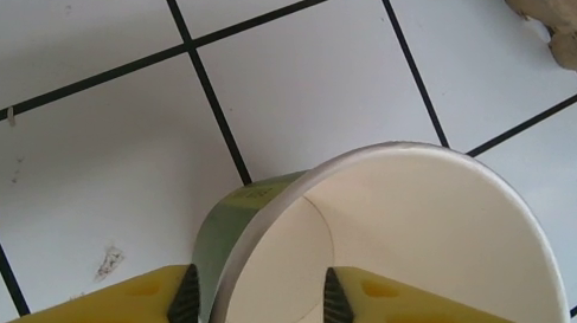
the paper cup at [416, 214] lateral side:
Right.
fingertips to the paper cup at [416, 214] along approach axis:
1.7 inches.
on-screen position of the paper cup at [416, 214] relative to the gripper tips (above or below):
Above.
